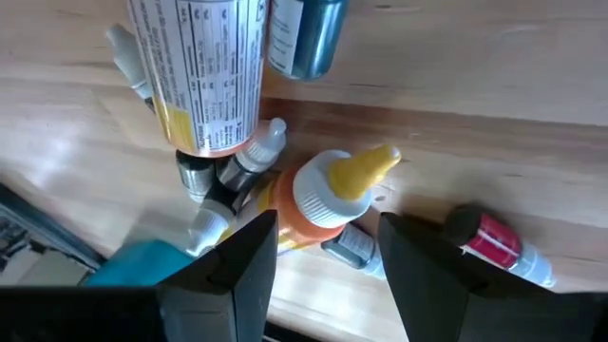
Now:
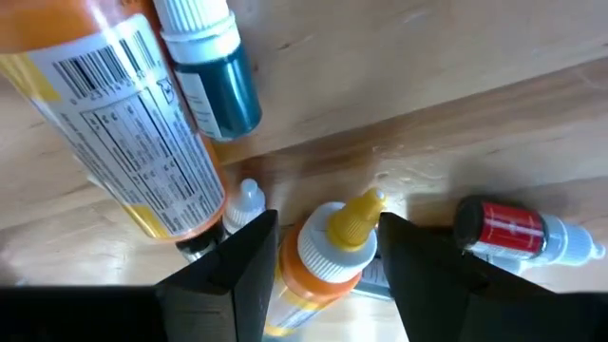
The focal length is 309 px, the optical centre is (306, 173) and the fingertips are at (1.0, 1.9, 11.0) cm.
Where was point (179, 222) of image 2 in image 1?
[210, 140]
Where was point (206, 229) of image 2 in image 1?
[226, 155]
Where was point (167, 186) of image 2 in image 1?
[218, 102]
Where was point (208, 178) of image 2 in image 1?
[252, 106]
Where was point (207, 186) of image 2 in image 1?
[248, 114]
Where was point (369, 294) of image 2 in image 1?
[339, 257]
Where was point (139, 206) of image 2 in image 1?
[180, 112]
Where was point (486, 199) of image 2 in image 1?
[483, 211]
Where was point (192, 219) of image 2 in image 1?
[222, 141]
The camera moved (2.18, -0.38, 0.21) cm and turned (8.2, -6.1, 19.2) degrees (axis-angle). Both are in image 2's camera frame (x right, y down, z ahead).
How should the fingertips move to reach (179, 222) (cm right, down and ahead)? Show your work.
Match in image 1: (210, 140)
Lens distortion: small
With the camera's turn undone = (210, 140) rotated by (-8.2, 6.1, -19.2) degrees = (246, 211)
Parallax in x = 246 − 179 = 67 px
Pixels from centre = 246 − 306 = -60 px
Depth = (focal length × move right − pixels from centre × move ahead) ÷ parallax = (309 × 2.18 − (-60) × 0.21) ÷ 67 = (673.62 − (-12.6)) ÷ 67 = 686.22 ÷ 67 = 10.2 cm
Right of the camera = (x − centre x) × depth ÷ focal length = (179 − 306) × 10.2 ÷ 309 = -4.2 cm
Down from the camera = (y − centre y) × depth ÷ focal length = (222 − 173) × 10.2 ÷ 309 = 1.6 cm
From the fingertips = (right, down, depth) − fingertips = (-4.2, 1.6, 10.2) − (1.0, 1.9, 11.0) = (-5.2, -0.3, -0.8) cm
Between the fingers? no
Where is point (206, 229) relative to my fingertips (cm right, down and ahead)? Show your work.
Match in image 1: (226, 155)
Lens distortion: small
With the camera's turn undone = (226, 155) rotated by (-8.2, 6.1, -19.2) degrees = (265, 220)
Parallax in x = 265 − 206 = 59 px
Pixels from centre = 265 − 306 = -41 px
Depth = (focal length × move right − pixels from centre × move ahead) ÷ parallax = (309 × 2.18 − (-41) × 0.21) ÷ 59 = (673.62 − (-8.61)) ÷ 59 = 682.23 ÷ 59 = 11.6 cm
Right of the camera = (x − centre x) × depth ÷ focal length = (206 − 306) × 11.6 ÷ 309 = -3.8 cm
Down from the camera = (y − centre y) × depth ÷ focal length = (229 − 173) × 11.6 ÷ 309 = 2.1 cm
From the fingertips = (right, down, depth) − fingertips = (-3.8, 2.1, 11.6) − (1.0, 1.9, 11.0) = (-4.8, 0.2, 0.6) cm
Between the fingers? maybe
